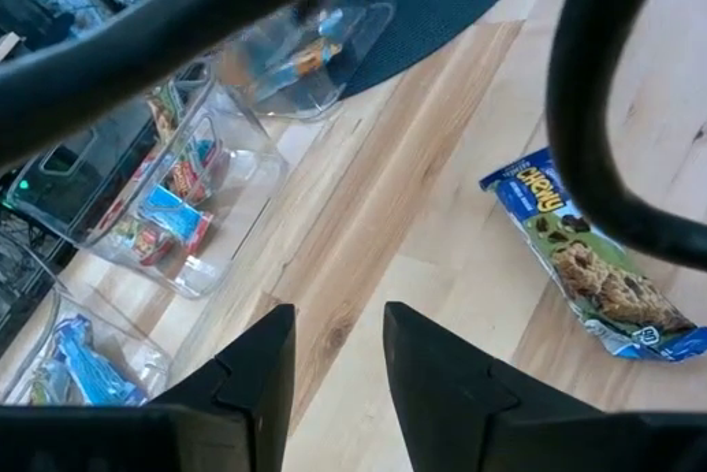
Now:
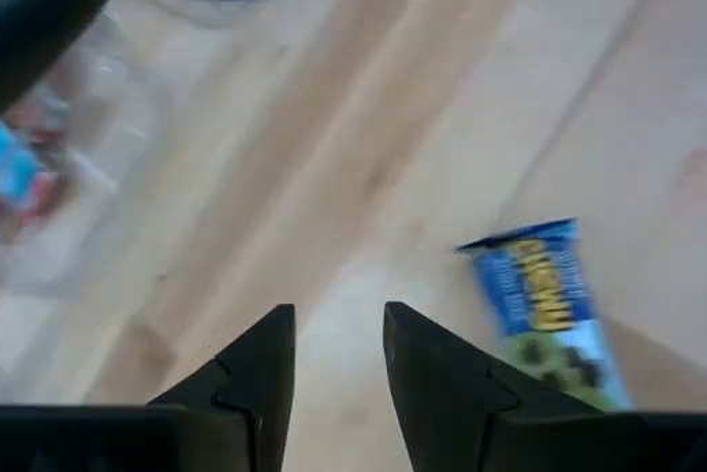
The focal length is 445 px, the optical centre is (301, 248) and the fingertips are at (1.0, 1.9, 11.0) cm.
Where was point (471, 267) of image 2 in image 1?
[497, 202]
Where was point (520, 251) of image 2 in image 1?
[522, 174]
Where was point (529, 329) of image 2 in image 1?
[537, 213]
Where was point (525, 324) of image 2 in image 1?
[534, 211]
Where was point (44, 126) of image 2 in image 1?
[203, 194]
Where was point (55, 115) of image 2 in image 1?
[210, 188]
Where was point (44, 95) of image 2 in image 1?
[204, 177]
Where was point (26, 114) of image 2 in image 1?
[191, 187]
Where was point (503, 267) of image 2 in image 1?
[515, 185]
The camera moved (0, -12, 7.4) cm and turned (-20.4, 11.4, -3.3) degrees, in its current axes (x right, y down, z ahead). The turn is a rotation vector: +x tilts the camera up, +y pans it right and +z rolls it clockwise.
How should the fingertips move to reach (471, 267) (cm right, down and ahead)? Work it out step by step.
Match in image 1: (497, 202)
Lens distortion: small
Corrected for the turn = (497, 202) rotated by (20.4, -11.4, 3.3) degrees = (419, 47)
Shift in y = 47 − 267 = -220 px
Pixels from centre = 47 − 248 = -201 px
Depth = (focal length × move down − pixels from centre × move ahead) / shift = (445 × (-12) − (-201) × 7.4) / (-220) = (-5340 − (-1487.4)) / (-220) = -3852.6 / (-220) = 17.5 cm
Right of the camera = (x − centre x) × depth / focal length = (471 − 301) × 17.5 / 445 = 6.7 cm
Down from the camera = (y − centre y) × depth / focal length = (267 − 248) × 17.5 / 445 = 0.7 cm
Offset = (right, down, depth) − fingertips = (6.7, 0.7, 17.5) − (1.0, 1.9, 11.0) = (5.7, -1.2, 6.5) cm
Would the fingertips close on that exact spot? no
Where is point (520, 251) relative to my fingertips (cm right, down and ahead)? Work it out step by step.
Match in image 1: (522, 174)
Lens distortion: small
Corrected for the turn = (522, 174) rotated by (20.4, -11.4, 3.3) degrees = (448, 18)
Shift in y = 18 − 251 = -233 px
Pixels from centre = 18 − 248 = -230 px
Depth = (focal length × move down − pixels from centre × move ahead) / shift = (445 × (-12) − (-230) × 7.4) / (-233) = (-5340 − (-1702)) / (-233) = -3638 / (-233) = 15.6 cm
Right of the camera = (x − centre x) × depth / focal length = (520 − 301) × 15.6 / 445 = 7.7 cm
Down from the camera = (y − centre y) × depth / focal length = (251 − 248) × 15.6 / 445 = 0.1 cm
Offset = (right, down, depth) − fingertips = (7.7, 0.1, 15.6) − (1.0, 1.9, 11.0) = (6.7, -1.8, 4.6) cm
Would the fingertips close on that exact spot? no
